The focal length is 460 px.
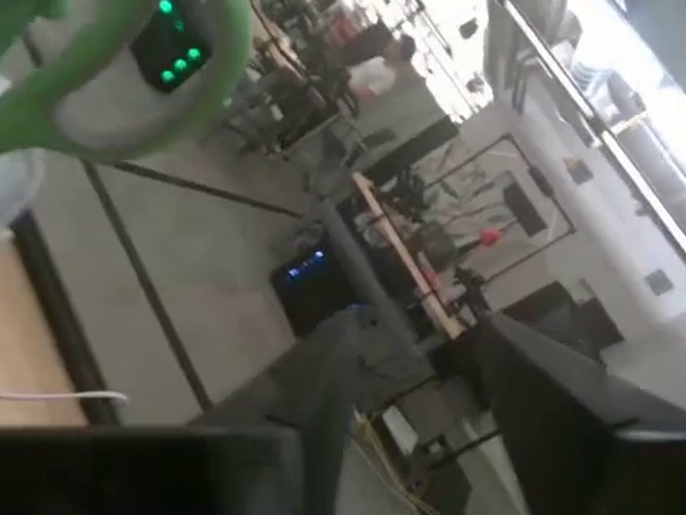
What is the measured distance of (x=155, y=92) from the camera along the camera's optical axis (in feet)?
10.477

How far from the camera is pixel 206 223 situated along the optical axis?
2.753 m

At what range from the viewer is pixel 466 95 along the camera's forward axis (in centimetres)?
366.1

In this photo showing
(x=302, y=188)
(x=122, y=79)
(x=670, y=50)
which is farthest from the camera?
(x=302, y=188)

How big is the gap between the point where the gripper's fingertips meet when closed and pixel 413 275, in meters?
3.180

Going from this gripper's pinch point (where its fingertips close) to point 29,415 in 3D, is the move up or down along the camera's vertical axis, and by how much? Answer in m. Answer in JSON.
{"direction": "down", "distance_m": 0.119}

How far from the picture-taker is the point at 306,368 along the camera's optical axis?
0.080 m

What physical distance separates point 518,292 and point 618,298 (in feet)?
2.437

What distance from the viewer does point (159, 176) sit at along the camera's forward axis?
259.7 cm

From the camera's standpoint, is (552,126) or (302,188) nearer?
(552,126)

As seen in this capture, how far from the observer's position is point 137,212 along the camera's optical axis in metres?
2.247

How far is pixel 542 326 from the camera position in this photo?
3265 millimetres

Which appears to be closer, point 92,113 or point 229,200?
point 92,113

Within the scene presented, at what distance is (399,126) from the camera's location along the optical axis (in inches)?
146.33

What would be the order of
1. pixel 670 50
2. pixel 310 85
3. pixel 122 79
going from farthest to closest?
pixel 310 85 → pixel 122 79 → pixel 670 50

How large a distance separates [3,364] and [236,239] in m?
2.573

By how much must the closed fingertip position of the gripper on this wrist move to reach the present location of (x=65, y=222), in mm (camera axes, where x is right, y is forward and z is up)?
(-1088, 1728, 153)

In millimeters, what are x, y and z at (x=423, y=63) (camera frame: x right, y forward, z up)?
(649, 3675, 1549)

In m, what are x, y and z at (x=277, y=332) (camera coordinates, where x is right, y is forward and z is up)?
(-0.377, 2.753, -0.440)

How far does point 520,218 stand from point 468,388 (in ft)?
4.719

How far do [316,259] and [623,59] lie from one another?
2230 mm

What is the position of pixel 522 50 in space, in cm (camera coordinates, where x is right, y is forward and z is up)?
(141.8, 357.7, 162.9)

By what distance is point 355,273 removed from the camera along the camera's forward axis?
10.006 ft

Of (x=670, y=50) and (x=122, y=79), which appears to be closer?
(x=670, y=50)

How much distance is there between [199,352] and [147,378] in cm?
31.9

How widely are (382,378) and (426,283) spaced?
2.541 ft

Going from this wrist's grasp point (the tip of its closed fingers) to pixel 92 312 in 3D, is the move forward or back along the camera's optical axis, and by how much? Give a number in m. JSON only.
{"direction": "forward", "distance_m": 1.595}
